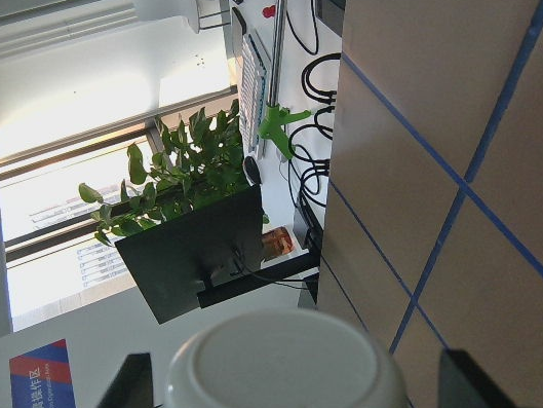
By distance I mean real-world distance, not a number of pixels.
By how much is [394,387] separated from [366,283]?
708 mm

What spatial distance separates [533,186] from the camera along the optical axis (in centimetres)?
38.1

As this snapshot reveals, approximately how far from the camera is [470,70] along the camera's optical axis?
0.398 m

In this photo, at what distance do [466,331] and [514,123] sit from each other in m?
0.277

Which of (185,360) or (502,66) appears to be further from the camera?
(502,66)

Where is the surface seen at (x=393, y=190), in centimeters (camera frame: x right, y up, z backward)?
(15.1, 1.7, -59.6)

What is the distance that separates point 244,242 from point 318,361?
102.0cm

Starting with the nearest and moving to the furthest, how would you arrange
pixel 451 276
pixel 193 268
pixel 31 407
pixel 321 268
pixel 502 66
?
pixel 502 66, pixel 451 276, pixel 321 268, pixel 193 268, pixel 31 407

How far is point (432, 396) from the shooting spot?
711 millimetres

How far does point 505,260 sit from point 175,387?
414 mm

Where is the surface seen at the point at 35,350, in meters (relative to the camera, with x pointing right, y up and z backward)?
(-1.247, -0.776, -2.504)

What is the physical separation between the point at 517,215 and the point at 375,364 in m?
0.354

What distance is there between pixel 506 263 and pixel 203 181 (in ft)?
8.846

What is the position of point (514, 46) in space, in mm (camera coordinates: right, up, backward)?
(176, 114, -348)

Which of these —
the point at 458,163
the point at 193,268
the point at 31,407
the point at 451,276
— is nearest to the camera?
the point at 458,163

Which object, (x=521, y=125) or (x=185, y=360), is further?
(x=521, y=125)

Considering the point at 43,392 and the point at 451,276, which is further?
the point at 43,392

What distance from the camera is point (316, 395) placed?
0.101 metres

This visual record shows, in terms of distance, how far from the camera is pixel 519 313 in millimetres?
455

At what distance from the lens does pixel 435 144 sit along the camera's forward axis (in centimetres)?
48.0

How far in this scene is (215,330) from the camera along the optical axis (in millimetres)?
117

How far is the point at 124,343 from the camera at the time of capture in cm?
251.2

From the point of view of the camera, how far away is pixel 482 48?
37.7cm
